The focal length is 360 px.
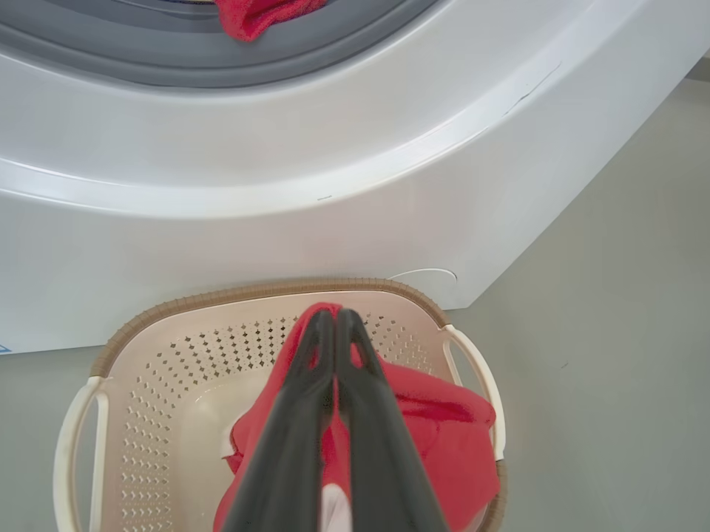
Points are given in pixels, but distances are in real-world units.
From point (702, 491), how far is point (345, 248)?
1.856ft

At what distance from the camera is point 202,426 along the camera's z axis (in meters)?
0.37

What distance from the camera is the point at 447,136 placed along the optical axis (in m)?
0.24

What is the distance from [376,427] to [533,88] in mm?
231

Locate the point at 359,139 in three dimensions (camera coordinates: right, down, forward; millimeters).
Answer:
(3, -84, 244)

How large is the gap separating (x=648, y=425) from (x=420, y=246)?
435 mm

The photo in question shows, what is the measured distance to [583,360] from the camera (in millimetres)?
517

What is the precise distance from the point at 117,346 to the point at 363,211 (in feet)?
0.70

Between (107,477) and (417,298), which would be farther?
(417,298)

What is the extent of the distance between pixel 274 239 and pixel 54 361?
12.07 inches

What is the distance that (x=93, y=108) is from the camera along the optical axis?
19.0cm

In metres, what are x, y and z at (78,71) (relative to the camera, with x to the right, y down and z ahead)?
(-0.136, -0.096, 0.174)

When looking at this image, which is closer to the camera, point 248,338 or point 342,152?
point 342,152

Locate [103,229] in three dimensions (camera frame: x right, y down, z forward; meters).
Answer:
(-0.167, -0.024, 0.236)

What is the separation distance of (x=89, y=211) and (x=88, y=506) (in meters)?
0.20

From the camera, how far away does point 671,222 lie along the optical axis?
0.75 meters

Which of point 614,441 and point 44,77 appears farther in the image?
point 614,441

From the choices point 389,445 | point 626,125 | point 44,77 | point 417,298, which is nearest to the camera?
point 389,445

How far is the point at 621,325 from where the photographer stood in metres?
0.57

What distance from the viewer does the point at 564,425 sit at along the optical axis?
0.46m

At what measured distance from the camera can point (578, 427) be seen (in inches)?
18.01

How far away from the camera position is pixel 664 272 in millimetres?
659

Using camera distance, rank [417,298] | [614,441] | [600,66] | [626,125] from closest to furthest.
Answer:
[600,66] → [626,125] → [417,298] → [614,441]
